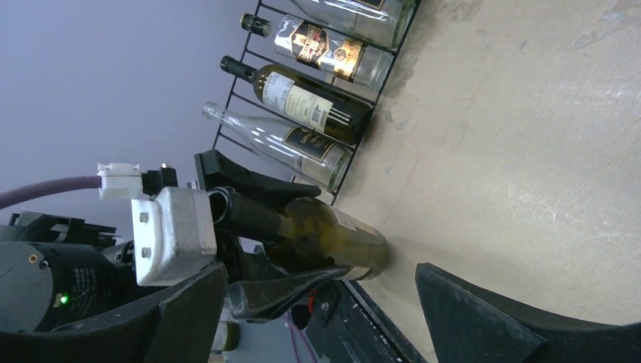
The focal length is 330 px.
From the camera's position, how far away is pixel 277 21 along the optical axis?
22.97 inches

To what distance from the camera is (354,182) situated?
22.94 inches

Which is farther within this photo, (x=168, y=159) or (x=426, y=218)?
(x=168, y=159)

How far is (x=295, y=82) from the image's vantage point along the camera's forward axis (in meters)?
0.549

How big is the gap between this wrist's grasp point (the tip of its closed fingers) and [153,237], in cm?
8.4

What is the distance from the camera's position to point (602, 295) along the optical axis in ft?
0.836

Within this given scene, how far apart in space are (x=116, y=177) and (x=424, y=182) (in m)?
0.365

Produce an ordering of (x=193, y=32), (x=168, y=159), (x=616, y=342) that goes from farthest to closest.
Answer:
(x=168, y=159) > (x=193, y=32) > (x=616, y=342)

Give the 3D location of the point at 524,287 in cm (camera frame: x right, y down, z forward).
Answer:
(18.6, 9.6, 30.5)

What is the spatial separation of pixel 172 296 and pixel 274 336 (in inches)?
26.52

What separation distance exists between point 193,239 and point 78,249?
0.098 metres

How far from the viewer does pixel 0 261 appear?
0.179 metres

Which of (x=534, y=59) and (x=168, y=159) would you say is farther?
(x=168, y=159)

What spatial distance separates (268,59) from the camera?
60.0 cm

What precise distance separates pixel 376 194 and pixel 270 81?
10.26 inches

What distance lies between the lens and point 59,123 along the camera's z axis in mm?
647

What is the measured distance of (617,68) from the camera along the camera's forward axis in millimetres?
279

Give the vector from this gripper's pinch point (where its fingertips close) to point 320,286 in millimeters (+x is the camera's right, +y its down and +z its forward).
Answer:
(-7, 144, 437)

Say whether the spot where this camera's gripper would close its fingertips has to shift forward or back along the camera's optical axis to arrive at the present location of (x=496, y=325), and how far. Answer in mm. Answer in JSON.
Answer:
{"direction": "back", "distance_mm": 68}

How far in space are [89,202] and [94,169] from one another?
0.232ft

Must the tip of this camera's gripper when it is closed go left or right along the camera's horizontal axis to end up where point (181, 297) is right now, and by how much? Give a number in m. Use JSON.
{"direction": "left", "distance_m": 0.041}

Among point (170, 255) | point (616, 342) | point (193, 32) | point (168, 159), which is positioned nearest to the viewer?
point (616, 342)

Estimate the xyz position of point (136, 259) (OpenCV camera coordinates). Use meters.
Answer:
(-0.097, 0.038, 0.167)

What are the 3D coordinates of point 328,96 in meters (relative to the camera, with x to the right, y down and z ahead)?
(0.004, -0.146, 0.538)

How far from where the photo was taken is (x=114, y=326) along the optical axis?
69 millimetres

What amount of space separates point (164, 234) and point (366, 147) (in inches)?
17.54

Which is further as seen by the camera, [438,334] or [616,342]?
[438,334]
